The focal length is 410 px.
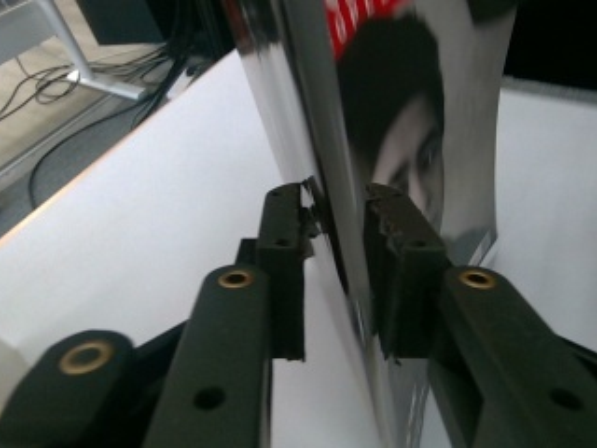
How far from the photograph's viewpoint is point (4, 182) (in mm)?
1530

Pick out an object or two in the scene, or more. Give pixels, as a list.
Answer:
- glossy magazine (435,112)

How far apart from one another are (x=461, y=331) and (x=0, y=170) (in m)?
1.934

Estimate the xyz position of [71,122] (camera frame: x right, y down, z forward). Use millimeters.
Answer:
(-972, -437, 1739)

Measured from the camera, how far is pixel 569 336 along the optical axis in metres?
0.268

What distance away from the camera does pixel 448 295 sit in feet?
0.238

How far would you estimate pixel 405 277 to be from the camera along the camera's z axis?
0.082 m

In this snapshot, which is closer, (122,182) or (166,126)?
(122,182)

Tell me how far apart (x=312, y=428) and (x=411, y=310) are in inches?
7.94

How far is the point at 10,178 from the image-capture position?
1.537 metres

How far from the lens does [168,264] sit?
35.3 cm

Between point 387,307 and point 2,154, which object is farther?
point 2,154

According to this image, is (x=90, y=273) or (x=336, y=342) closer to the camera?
(x=336, y=342)

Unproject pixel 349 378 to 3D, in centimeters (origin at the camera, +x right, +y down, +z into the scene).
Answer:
(3.5, 10.3, 27.0)

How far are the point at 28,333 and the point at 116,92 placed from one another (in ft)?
5.779

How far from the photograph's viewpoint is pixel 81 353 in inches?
2.43

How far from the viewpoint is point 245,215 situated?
0.379 m

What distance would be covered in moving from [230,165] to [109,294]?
0.172 m
